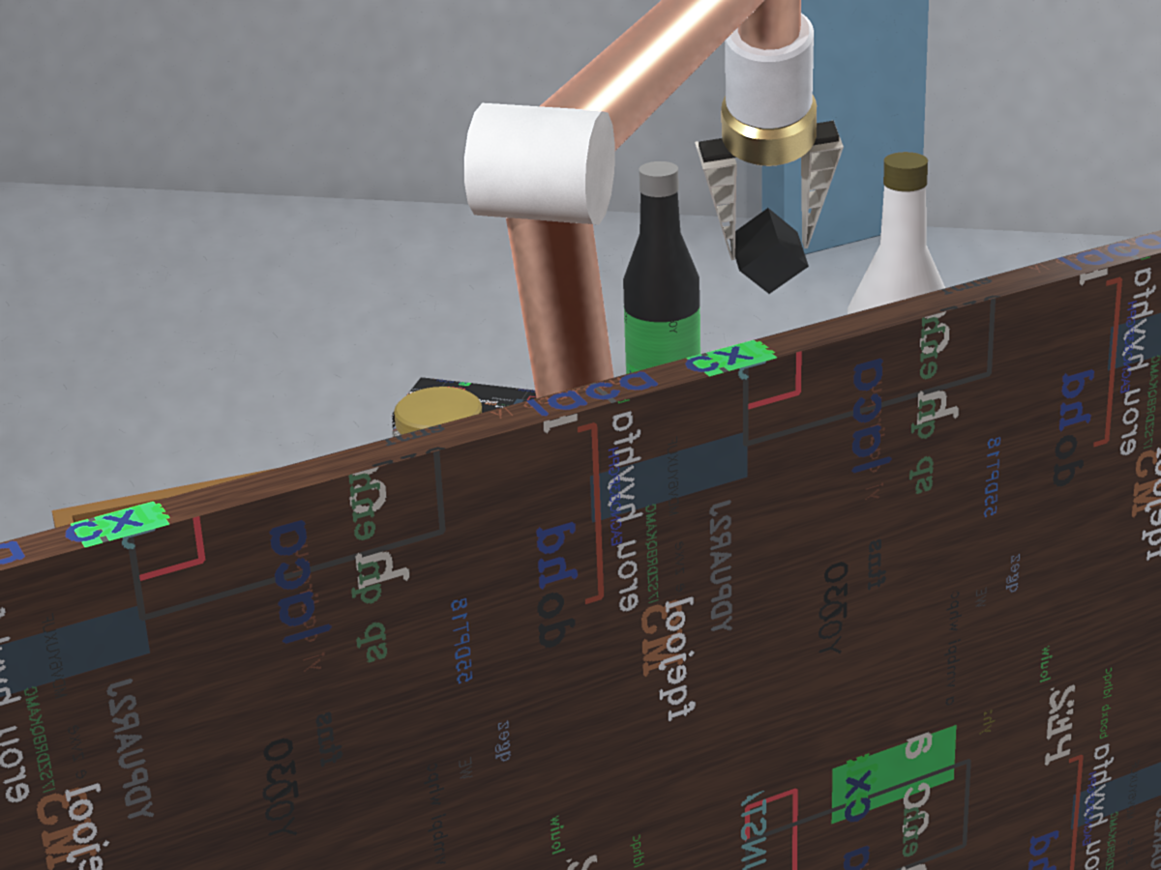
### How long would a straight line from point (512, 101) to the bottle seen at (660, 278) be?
~7.9 ft

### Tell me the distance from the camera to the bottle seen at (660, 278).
~5.9 ft

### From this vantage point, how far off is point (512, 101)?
~13.7 ft

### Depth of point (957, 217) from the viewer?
~13.4 ft

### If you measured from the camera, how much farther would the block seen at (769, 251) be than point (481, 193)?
~2.0 ft

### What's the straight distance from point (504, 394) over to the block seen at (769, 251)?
~0.8 ft

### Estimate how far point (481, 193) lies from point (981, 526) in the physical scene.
~1.0 ft

